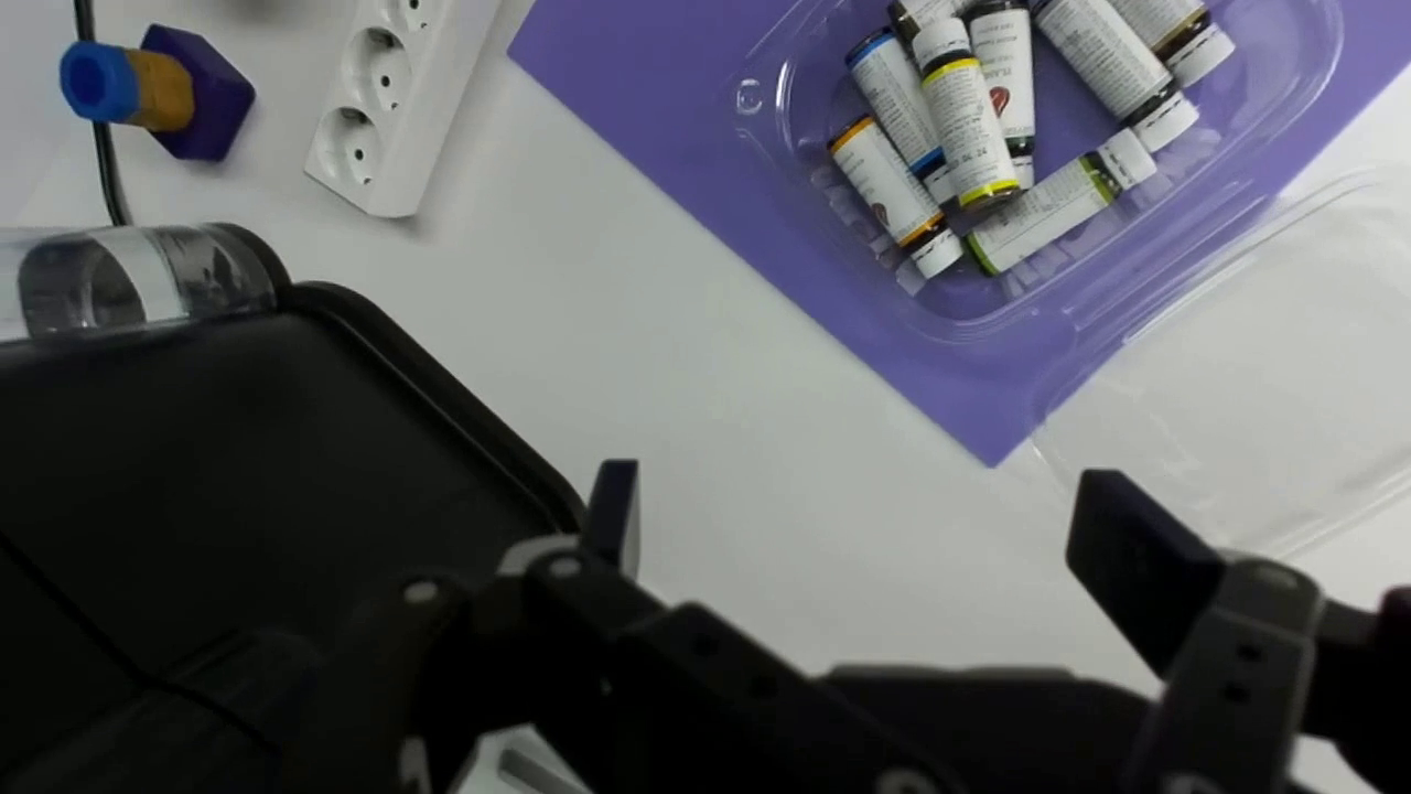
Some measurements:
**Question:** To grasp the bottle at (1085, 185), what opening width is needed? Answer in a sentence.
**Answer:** The real width of the bottle at (1085, 185) is roughly 24 mm.

